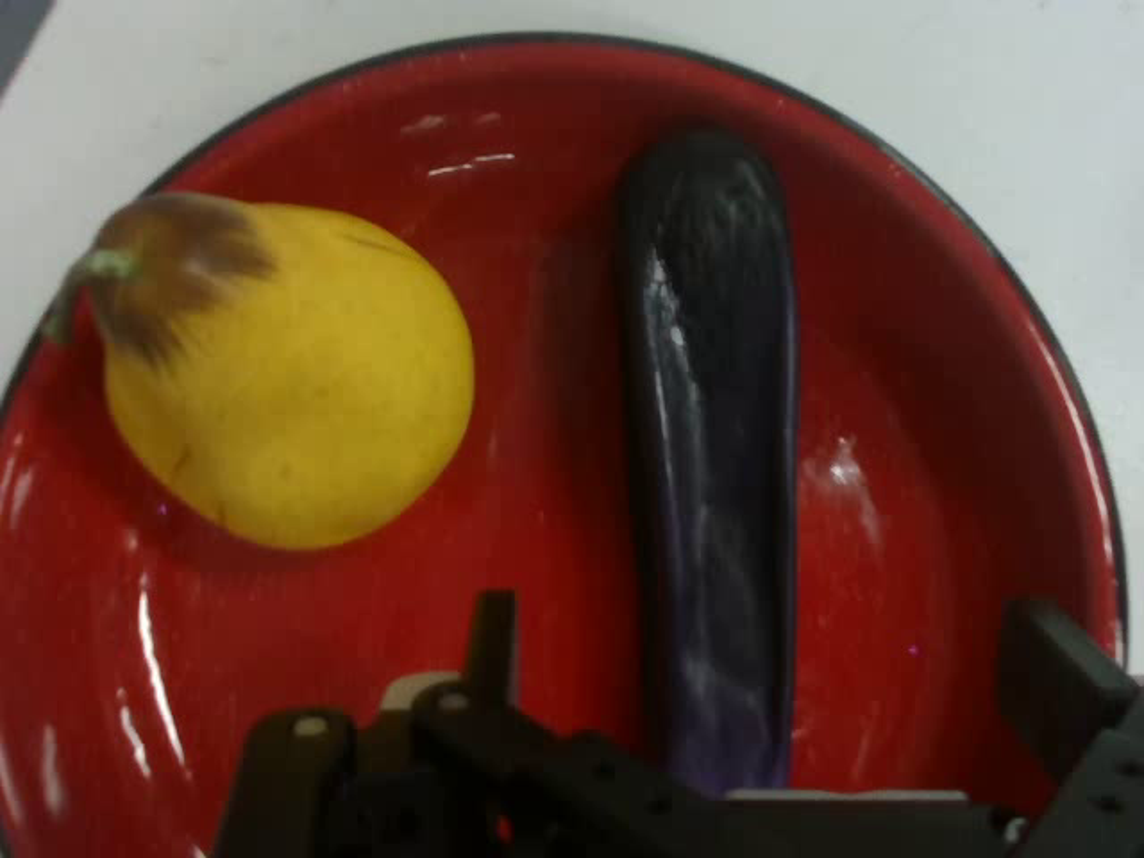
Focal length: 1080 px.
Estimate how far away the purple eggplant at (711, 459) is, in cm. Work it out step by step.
Actual size ≈ 3.5 cm
Edges: (631, 464), (793, 454)
Size in the image = sqrt((793 - 631)^2 + (464 - 454)^2) = 162 px
Distance = focal length * actual size / size in the image = 1080 * 3.5 / 162 = 23.3 cm
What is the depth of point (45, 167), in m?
0.277
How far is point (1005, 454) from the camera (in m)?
0.244
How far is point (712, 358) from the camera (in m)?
0.233
